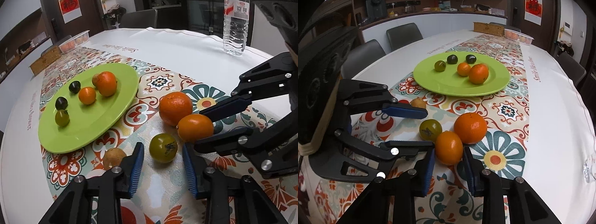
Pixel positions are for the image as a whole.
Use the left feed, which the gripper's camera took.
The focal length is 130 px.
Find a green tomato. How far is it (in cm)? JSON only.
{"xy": [163, 148], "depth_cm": 11.3}
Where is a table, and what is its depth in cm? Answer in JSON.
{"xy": [185, 45], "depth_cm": 33.8}
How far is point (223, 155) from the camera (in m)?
0.093
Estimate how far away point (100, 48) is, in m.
0.465
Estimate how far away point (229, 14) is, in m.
0.204
